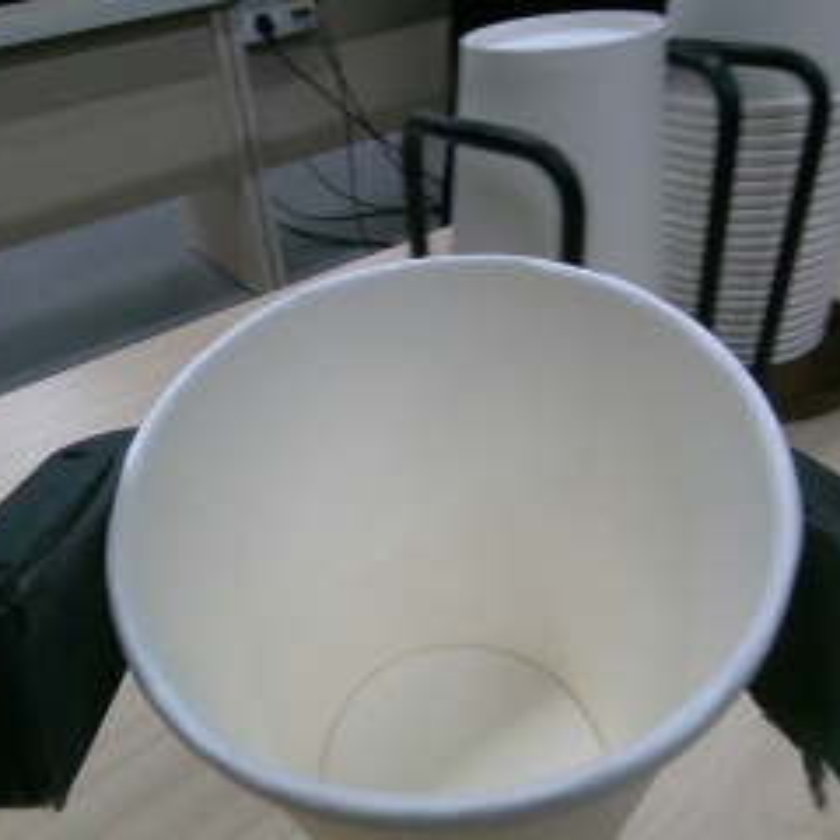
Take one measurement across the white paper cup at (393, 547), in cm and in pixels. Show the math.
Real size ≈ 6.2 cm
Endpoints: (110, 547), (799, 547)
Apparent size = 799 − 110 = 689 px
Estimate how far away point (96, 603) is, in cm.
7.7
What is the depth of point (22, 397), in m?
0.366
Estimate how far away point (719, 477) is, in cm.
7.8
